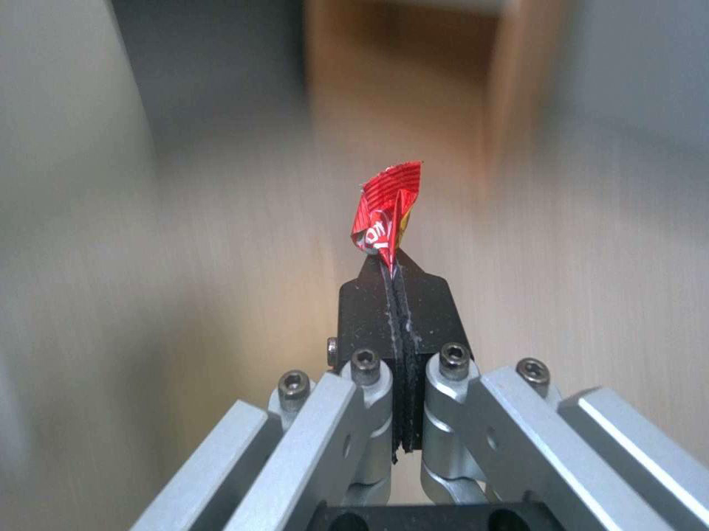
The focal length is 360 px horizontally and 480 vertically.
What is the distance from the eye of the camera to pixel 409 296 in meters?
0.115

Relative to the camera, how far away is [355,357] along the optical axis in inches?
3.62

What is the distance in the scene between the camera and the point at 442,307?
0.367 ft

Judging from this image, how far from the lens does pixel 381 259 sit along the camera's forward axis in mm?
136

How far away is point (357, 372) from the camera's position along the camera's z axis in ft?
0.296

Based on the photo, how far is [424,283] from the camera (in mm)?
121

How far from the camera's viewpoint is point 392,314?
11.3 centimetres
